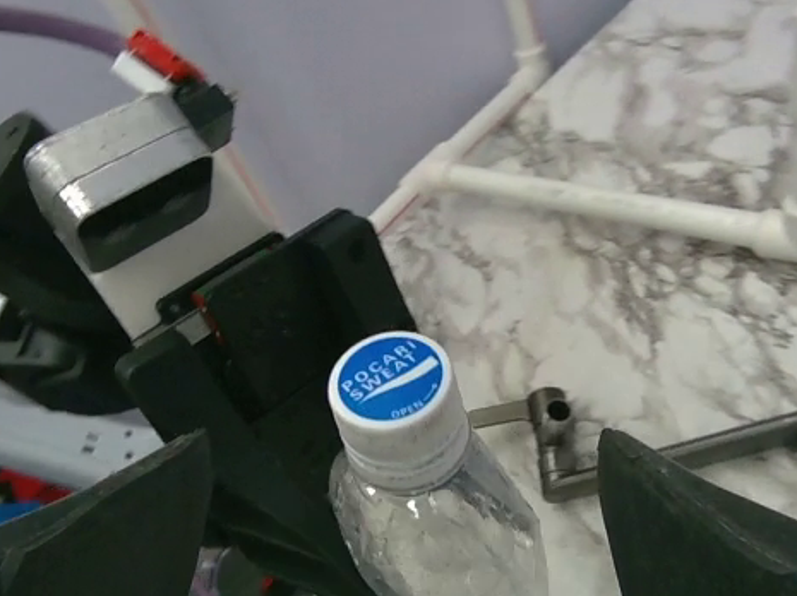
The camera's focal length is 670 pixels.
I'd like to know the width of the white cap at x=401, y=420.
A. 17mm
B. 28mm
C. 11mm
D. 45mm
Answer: B
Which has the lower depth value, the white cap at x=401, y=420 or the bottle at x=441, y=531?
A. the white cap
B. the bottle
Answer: A
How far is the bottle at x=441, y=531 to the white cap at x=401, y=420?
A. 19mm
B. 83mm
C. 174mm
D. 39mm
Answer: D
